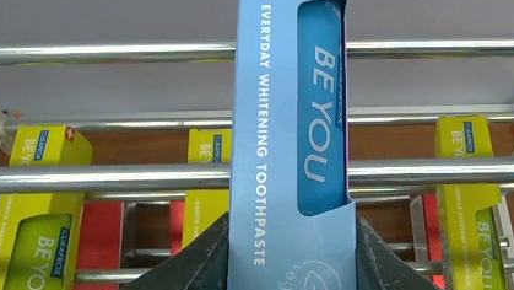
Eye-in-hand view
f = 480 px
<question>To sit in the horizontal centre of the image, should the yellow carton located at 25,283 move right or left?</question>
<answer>Right</answer>
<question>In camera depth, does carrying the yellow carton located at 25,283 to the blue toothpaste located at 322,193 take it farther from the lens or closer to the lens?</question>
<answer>Closer</answer>
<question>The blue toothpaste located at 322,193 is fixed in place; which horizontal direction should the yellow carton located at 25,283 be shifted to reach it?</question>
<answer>Right</answer>
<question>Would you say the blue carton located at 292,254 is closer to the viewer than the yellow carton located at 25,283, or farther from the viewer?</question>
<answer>Closer</answer>
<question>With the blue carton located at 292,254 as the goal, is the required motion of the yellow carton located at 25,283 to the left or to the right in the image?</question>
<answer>Right</answer>
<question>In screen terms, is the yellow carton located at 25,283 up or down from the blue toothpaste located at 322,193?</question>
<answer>Down</answer>
